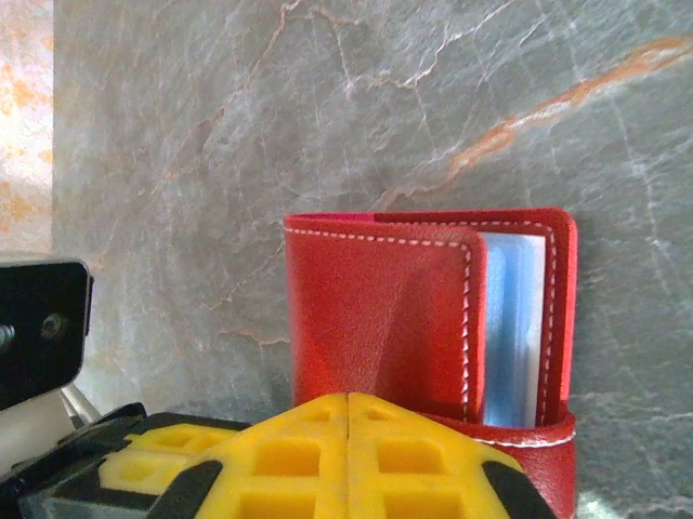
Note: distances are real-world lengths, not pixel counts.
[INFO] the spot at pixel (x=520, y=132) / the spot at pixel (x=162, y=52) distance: 23 centimeters
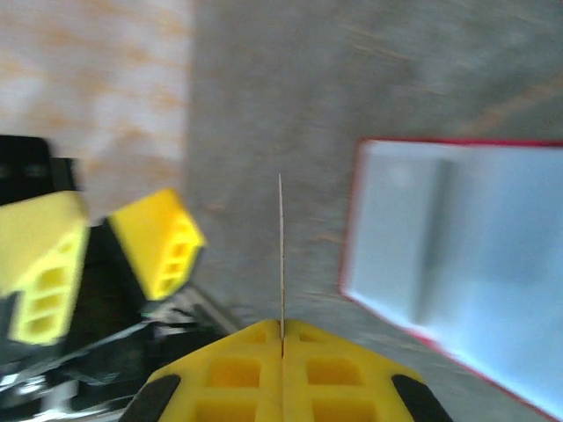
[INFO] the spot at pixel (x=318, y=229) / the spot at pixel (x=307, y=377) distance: 20 centimeters
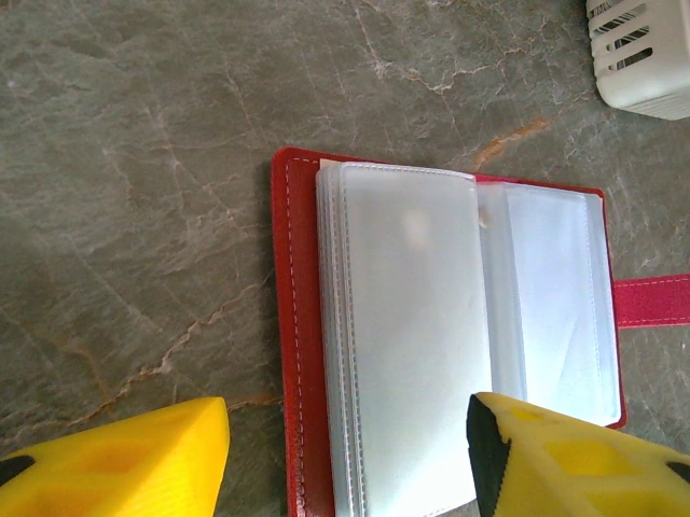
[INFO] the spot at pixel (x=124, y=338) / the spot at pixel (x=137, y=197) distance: 3 centimeters
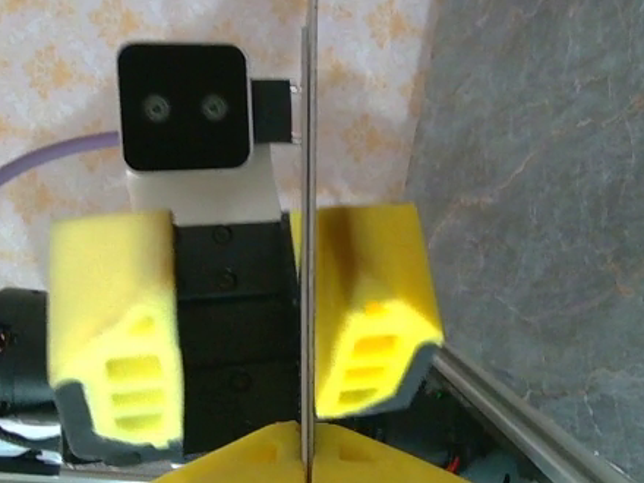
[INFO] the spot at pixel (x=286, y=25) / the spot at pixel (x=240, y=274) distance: 56 centimeters
